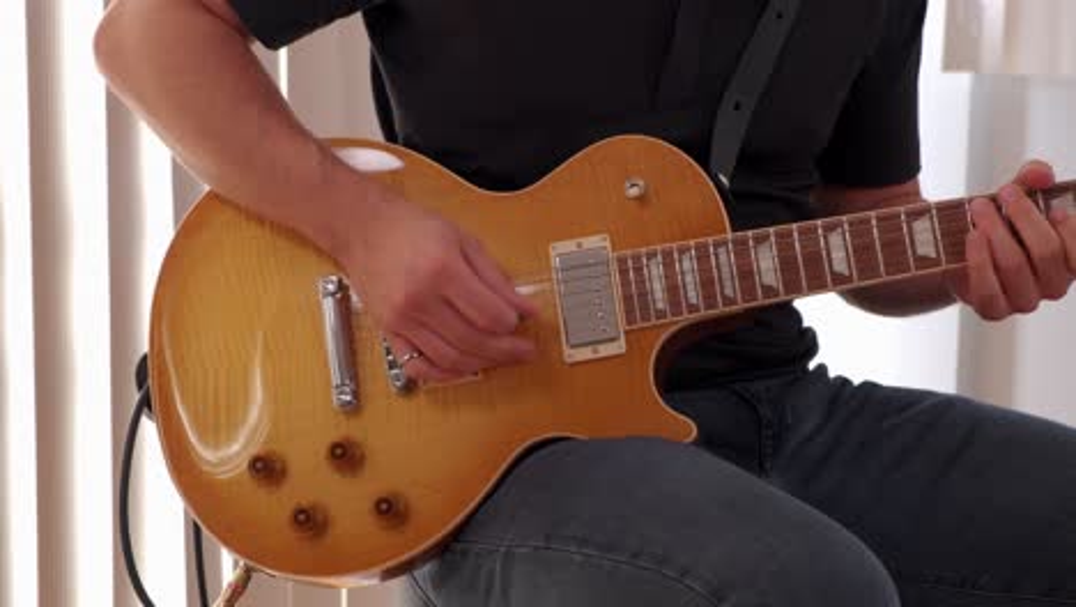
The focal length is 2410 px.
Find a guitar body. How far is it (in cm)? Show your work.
Position in the image: (394, 435)
Edge pixels: (168, 467), (725, 219)
Apparent size = √((725 - 168)² + (467 - 219)²) = 610 px
Real size ≈ 41.0 cm
Depth = focal length × real size / apparent size = 2410 × 41.0 / 610 = 162.0 cm
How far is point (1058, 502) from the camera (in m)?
1.668
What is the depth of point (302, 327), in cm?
163.4
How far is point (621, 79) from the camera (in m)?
1.700
